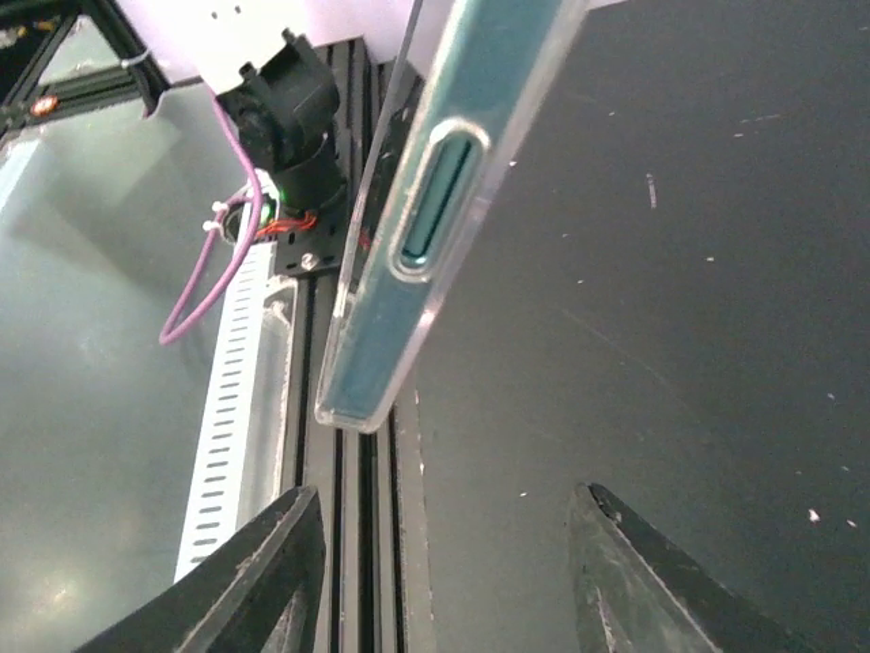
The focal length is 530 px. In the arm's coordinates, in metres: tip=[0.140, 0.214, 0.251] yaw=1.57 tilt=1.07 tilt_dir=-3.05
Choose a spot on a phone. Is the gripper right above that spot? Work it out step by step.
Phone: pixel (479, 61)
Where the gripper would land: (515, 637)
Gap right in the image: about 0.015 m, after correcting for the viewing angle (in raw pixels, the point is left of the landing spot)
Gap up in the image: about 0.021 m
Image right, in the arm's axes = (cos(yaw), sin(yaw)) = (cos(1.57), sin(1.57)) = (0.001, 1.000)
Image up, in the arm's axes = (-sin(yaw), cos(yaw)) = (-1.000, 0.001)
Move = gap right * image right + gap up * image up = 0.015 * (0.001, 1.000) + 0.021 * (-1.000, 0.001) = (-0.021, 0.015) m
Goal = tip + move = (0.140, 0.214) + (-0.021, 0.015) = (0.119, 0.229) m
Length of the move = sqrt((-0.021)^2 + 0.015^2) = 0.026 m
Lined up (within 0.02 m)? 0.026 >= 0.02, so no
